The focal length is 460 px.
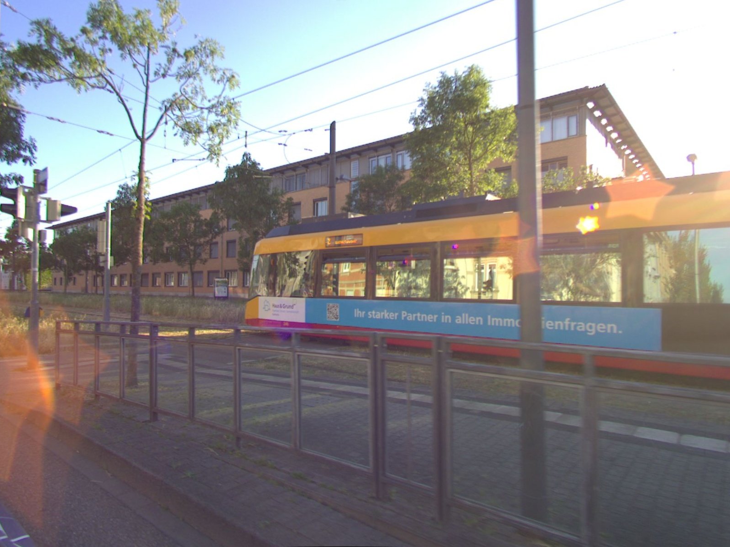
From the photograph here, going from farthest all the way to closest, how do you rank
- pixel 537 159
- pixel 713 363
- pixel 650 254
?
pixel 650 254 → pixel 713 363 → pixel 537 159

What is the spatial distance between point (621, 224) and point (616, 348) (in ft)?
6.45

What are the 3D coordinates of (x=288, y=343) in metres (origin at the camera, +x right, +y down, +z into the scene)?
(-2.04, 1.80, 11.93)

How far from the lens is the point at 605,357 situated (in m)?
7.71

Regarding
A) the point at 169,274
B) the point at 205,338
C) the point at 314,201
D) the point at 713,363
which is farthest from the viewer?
the point at 169,274

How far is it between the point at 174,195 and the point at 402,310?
2284 inches

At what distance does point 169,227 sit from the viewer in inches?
1738

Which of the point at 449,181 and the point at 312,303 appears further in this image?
the point at 449,181

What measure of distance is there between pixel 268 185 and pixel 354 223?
11.5 m

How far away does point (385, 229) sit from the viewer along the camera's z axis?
10637 millimetres

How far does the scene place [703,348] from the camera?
6.97 metres

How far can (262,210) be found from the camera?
69.1 feet

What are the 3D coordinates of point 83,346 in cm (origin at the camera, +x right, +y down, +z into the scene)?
(-669, 168, 1052)

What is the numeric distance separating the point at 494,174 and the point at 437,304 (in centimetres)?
707

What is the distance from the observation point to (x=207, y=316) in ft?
67.1

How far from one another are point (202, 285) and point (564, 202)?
55453mm

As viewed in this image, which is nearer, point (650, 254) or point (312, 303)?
point (650, 254)

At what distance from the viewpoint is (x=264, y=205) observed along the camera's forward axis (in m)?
22.8

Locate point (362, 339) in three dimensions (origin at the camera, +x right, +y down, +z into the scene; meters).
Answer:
(-0.06, 1.55, 11.08)

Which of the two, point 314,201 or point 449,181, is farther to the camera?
point 314,201

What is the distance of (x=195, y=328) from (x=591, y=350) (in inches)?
493

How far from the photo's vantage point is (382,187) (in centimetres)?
2949

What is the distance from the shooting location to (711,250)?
349 inches
